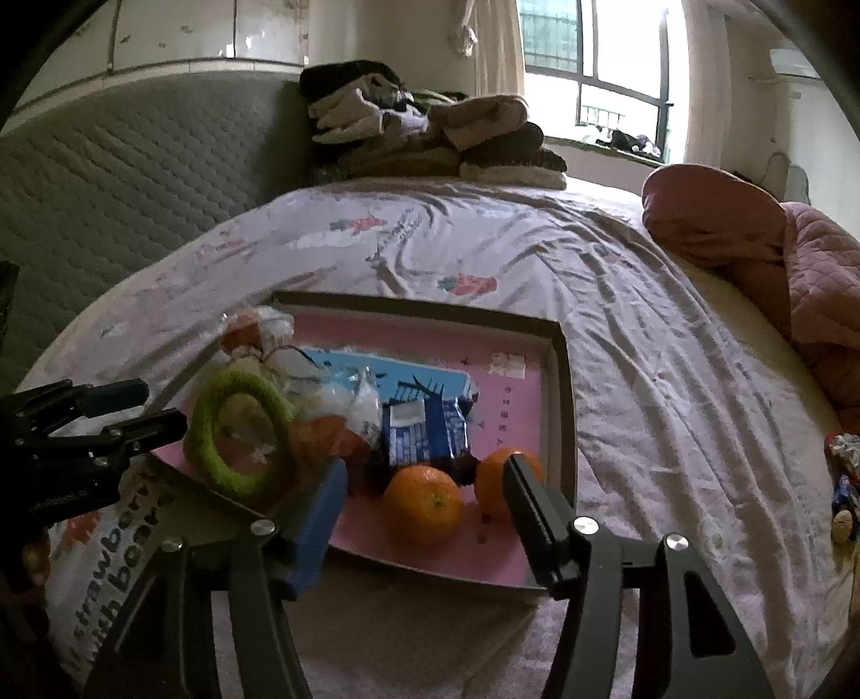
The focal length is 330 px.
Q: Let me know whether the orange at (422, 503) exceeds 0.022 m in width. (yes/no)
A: Yes
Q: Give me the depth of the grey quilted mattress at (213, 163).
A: About 0.678 m
